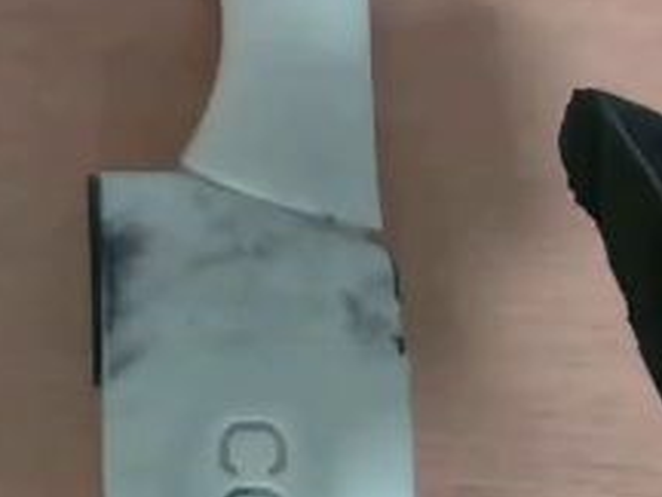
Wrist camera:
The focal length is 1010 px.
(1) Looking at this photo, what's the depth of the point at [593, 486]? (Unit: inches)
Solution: I'd say 6.8 in.
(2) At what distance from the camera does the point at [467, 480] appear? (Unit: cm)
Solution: The camera is 16.8 cm from the point at [467, 480].
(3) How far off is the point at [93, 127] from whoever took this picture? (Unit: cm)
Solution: Roughly 16.7 cm.
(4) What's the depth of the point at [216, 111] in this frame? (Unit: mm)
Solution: Roughly 155 mm.
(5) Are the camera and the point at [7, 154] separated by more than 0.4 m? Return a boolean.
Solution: False
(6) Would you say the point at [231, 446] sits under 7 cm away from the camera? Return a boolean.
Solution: False
